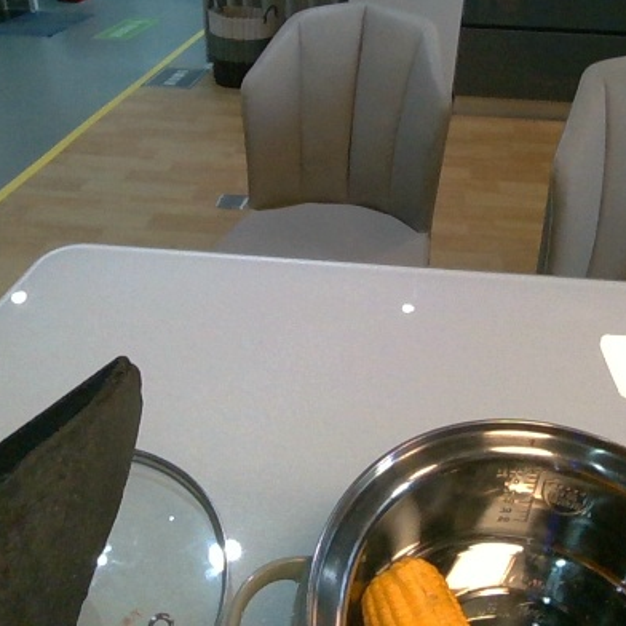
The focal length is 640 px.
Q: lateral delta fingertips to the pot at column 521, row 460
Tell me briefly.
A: 9.5 cm to the right or so.
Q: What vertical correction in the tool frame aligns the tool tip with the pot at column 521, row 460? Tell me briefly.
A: You need 22.0 cm down.
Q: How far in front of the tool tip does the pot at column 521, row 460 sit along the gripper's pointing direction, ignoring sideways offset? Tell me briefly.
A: About 18.1 cm along the axis.
